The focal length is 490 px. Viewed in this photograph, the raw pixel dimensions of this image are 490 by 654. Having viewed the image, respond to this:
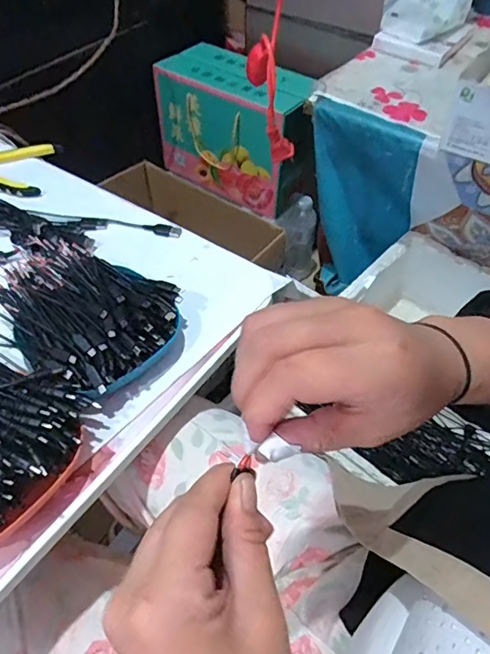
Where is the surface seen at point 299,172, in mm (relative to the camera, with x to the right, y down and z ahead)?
(113, -320, 1021)

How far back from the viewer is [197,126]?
1.02 m

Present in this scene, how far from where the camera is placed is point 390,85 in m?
0.80

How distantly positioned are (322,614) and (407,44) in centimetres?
88.5

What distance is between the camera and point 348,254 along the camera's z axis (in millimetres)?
937

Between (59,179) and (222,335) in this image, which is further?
(59,179)

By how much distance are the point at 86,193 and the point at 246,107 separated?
42.5cm

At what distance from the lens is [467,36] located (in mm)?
905

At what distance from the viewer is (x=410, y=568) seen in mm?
287

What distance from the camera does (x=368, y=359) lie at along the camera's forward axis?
212 mm

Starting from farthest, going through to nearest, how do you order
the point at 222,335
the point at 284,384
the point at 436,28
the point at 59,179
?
the point at 436,28
the point at 59,179
the point at 222,335
the point at 284,384

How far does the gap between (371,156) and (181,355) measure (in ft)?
1.60

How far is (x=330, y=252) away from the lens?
0.95 metres

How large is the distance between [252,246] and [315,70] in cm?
39.1

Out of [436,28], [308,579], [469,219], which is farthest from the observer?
[436,28]

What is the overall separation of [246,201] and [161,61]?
318 mm

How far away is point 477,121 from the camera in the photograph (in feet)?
2.10

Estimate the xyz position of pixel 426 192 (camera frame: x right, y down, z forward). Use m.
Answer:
(0.283, -0.210, 0.772)

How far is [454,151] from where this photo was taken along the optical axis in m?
0.68

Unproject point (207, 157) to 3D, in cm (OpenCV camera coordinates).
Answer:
(-8.0, -36.1, 105.3)

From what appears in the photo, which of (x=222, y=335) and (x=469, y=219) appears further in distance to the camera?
(x=469, y=219)

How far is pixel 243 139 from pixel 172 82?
18.4cm

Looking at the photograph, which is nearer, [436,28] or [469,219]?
[469,219]
